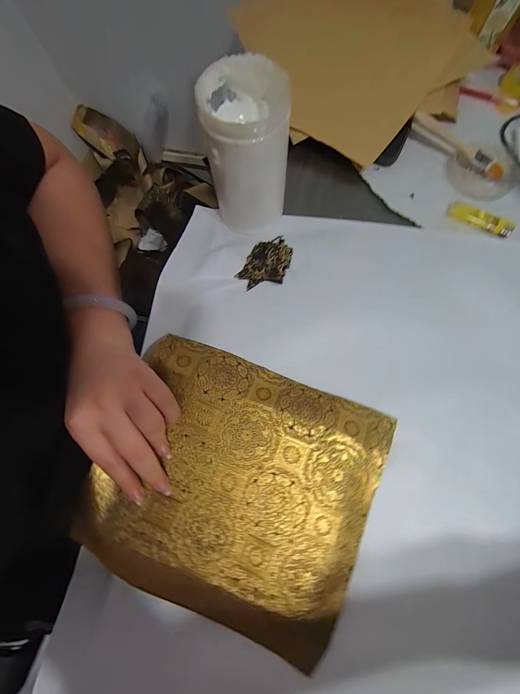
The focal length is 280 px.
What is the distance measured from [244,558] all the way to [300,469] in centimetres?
9.2

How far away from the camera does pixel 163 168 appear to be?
0.78 metres

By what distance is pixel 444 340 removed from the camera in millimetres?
321

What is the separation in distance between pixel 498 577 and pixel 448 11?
646 millimetres

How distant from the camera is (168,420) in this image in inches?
10.02

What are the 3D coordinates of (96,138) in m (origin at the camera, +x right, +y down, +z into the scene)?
(-0.446, -0.570, 0.757)

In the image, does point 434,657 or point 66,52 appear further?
point 66,52

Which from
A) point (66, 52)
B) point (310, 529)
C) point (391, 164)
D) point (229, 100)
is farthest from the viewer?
point (66, 52)

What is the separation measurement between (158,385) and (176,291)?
0.416ft

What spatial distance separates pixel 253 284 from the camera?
34.1cm

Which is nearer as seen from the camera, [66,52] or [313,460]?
[313,460]

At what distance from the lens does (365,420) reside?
28.5 centimetres

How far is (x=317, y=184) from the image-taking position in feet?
1.41

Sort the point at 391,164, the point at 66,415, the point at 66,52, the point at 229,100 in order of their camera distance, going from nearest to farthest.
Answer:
the point at 66,415
the point at 229,100
the point at 391,164
the point at 66,52

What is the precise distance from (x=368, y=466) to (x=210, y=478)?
0.15 metres

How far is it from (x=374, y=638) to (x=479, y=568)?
0.384 ft

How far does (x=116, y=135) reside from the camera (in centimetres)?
75.7

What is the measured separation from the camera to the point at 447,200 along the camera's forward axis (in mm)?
359

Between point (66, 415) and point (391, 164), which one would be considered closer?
point (66, 415)

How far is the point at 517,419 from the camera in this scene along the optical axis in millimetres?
298

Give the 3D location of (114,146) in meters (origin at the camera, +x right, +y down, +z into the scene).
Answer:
(-0.401, -0.553, 0.767)

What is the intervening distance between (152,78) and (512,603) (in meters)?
1.09

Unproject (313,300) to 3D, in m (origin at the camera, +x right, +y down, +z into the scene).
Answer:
(0.065, -0.057, 0.338)
